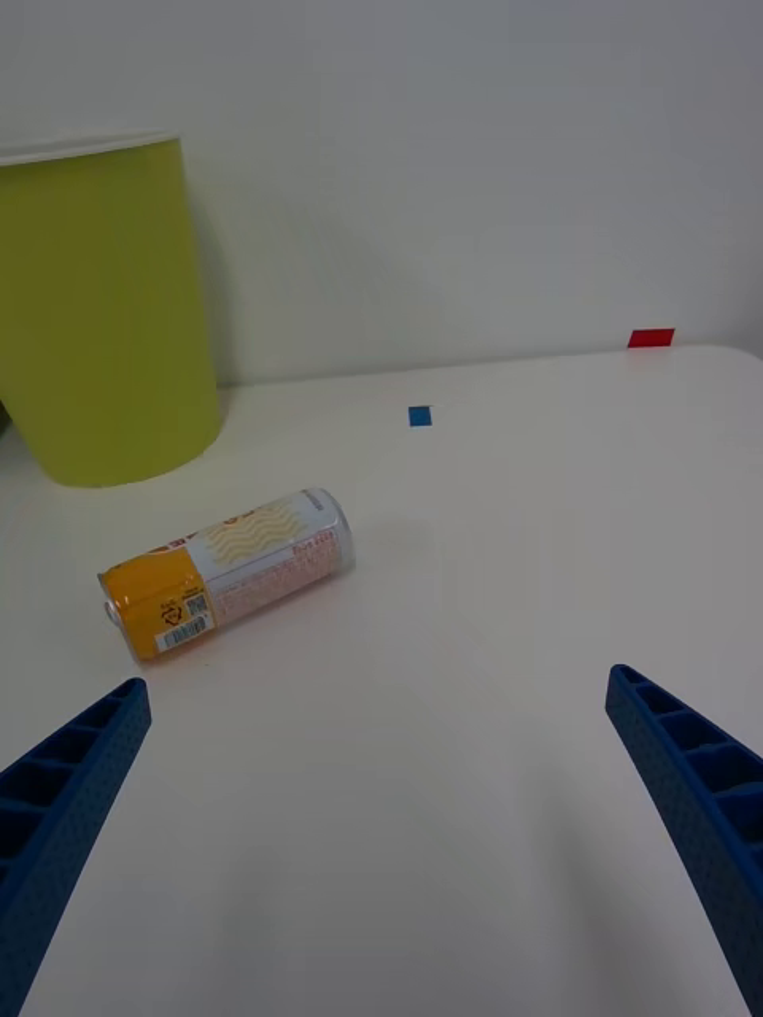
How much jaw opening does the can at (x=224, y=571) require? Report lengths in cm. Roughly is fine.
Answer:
5 cm
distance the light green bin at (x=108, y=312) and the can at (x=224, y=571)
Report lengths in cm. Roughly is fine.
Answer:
21 cm
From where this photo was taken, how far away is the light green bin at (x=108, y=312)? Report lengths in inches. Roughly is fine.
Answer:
16 in
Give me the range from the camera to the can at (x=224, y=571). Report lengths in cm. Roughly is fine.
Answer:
33 cm
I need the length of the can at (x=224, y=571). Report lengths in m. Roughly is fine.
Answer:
0.13 m
